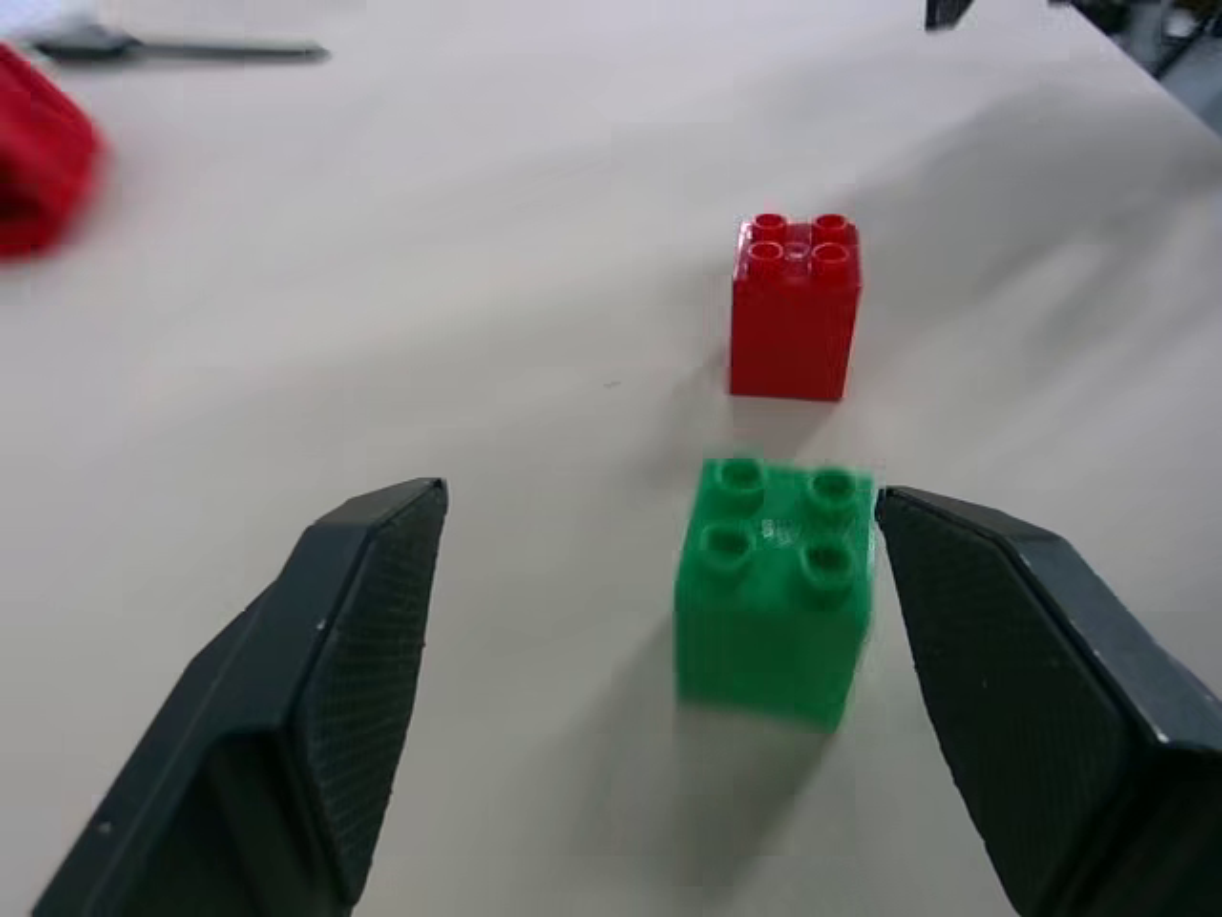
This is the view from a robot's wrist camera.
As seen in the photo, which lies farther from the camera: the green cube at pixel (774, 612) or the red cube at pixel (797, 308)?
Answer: The red cube
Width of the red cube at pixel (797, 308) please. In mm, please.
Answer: About 31mm
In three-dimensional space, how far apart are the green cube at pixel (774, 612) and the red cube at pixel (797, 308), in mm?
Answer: About 95mm
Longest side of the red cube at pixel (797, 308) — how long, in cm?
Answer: About 4.7cm
